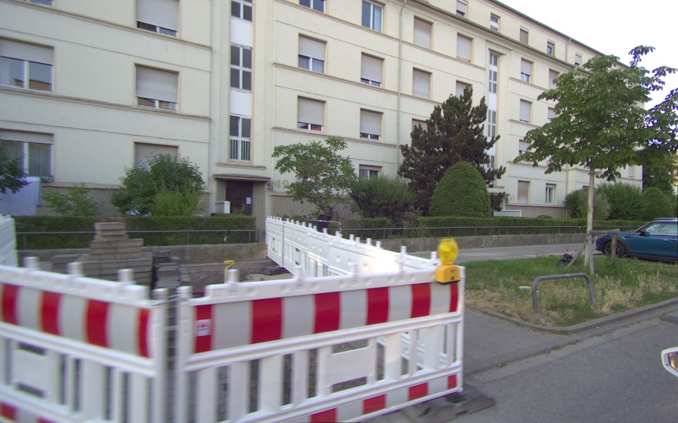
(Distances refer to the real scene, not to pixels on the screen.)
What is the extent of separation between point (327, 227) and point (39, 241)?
22.9ft

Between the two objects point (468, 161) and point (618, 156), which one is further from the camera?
point (468, 161)

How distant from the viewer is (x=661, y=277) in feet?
27.1

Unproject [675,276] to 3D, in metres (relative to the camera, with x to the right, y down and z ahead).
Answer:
(7.90, 1.43, 8.23)

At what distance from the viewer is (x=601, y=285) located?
7.22 meters

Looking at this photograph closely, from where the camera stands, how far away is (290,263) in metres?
6.95

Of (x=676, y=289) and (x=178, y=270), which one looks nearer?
(x=178, y=270)

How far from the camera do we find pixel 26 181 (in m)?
12.2

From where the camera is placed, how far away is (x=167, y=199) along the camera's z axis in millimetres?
9331

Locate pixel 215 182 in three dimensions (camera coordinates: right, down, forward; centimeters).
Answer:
(-568, -139, 1565)

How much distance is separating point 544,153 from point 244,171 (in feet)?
40.2

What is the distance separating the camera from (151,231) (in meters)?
8.30

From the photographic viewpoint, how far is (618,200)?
24.0 metres

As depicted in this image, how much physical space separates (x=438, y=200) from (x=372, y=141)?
18.0 feet

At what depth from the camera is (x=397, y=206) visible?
14913 millimetres

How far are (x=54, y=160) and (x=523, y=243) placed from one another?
19061 mm

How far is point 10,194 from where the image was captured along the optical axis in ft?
39.5

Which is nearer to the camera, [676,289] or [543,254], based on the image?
[676,289]

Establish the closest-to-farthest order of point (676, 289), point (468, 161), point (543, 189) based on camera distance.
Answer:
point (676, 289), point (468, 161), point (543, 189)

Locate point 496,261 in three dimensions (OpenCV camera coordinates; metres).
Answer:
(4.18, 1.24, 9.39)

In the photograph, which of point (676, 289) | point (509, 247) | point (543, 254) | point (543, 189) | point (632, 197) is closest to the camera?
point (676, 289)

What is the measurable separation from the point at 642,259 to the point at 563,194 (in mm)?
19131

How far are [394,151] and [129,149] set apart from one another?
1346 cm
